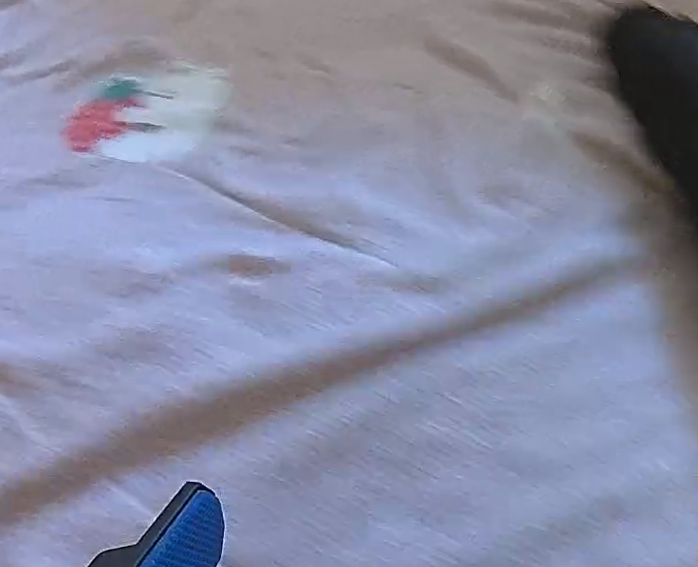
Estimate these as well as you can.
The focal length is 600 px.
Pixel column 128, row 366 is how far from the camera, in mm? Number only.
Answer:
183
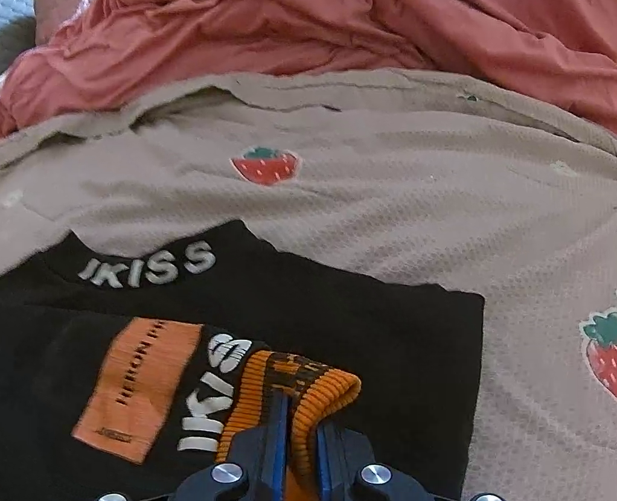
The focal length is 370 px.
Pixel column 432, row 128 is how far from the camera, in mm? Number only.
Answer:
319
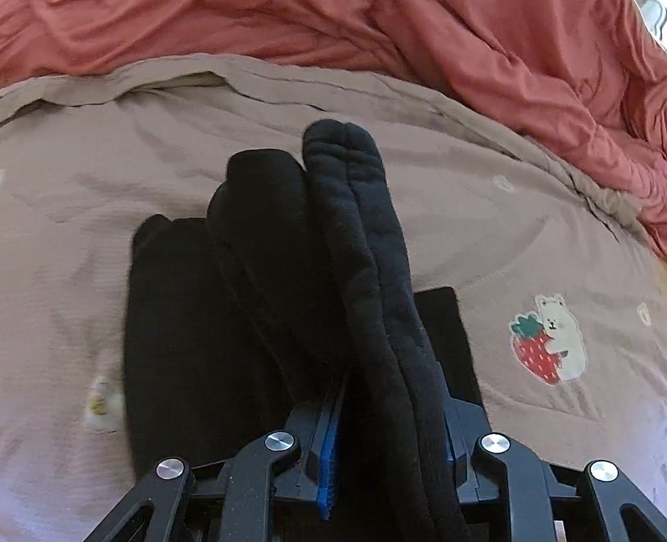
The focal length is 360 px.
Pixel column 454, row 40 is how far from the camera, in mm? Number only.
Answer:
377
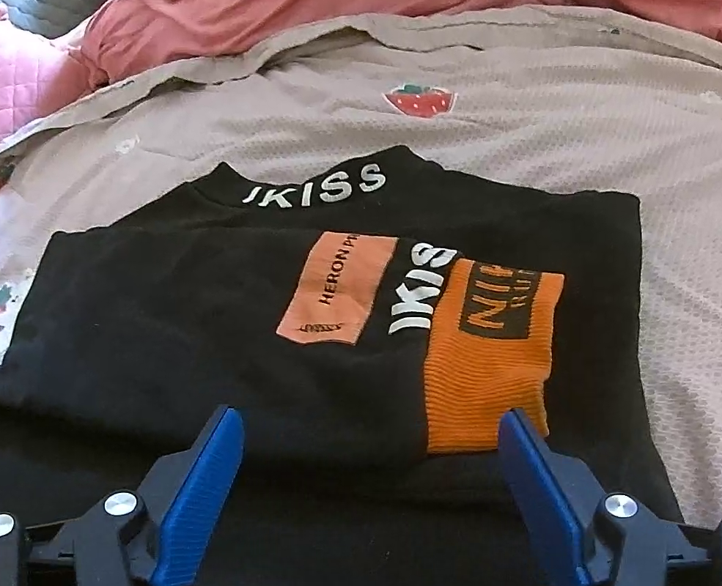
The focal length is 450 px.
Pixel column 459, row 417 is how far from the camera, in mm? Number only.
Answer:
156
